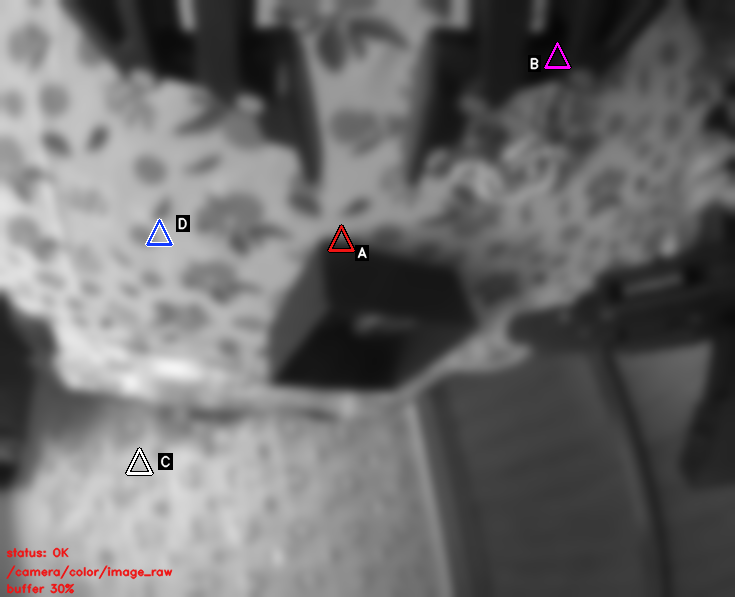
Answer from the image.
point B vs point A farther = point A
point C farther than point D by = 130 cm
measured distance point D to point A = 13 cm
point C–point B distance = 215 cm
